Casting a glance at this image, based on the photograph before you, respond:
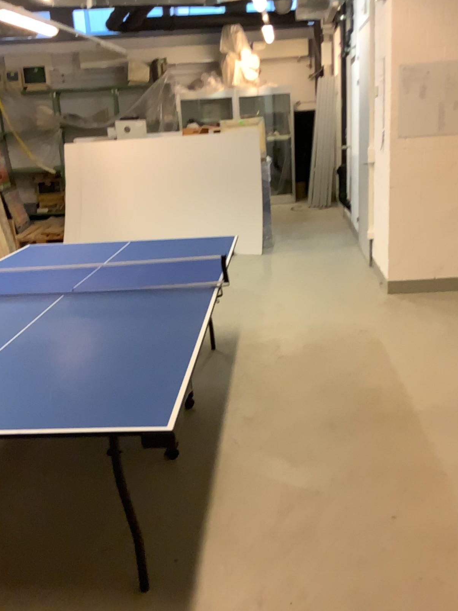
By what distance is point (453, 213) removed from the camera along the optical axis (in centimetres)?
494

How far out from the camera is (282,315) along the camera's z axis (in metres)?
4.69

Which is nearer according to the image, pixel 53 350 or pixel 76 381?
pixel 76 381

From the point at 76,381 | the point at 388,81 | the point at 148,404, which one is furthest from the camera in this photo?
the point at 388,81

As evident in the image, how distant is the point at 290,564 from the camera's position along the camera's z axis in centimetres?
215

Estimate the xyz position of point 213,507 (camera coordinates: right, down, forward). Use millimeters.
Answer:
(-63, 825, 2486)

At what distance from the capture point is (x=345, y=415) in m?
3.15

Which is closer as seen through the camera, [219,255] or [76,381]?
[76,381]

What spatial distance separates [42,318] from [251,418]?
1223 mm

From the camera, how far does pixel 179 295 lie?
108 inches

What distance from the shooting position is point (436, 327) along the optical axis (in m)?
4.27

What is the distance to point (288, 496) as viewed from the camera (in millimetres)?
2528

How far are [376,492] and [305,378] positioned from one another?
3.81 feet

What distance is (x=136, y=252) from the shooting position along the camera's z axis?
3169 mm

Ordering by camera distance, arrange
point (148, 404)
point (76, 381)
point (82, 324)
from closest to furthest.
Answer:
point (148, 404) < point (76, 381) < point (82, 324)

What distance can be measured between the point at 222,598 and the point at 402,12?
428 cm

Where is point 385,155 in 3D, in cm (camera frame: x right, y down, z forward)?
(126, -121, 485)

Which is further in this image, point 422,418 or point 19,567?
point 422,418

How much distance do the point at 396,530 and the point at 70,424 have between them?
1.33 meters

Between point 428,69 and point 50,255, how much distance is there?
10.5 ft

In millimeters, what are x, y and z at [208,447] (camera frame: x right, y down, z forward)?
(-102, 686, 2936)

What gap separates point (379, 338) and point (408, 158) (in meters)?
1.60

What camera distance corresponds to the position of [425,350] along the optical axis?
3.89 meters
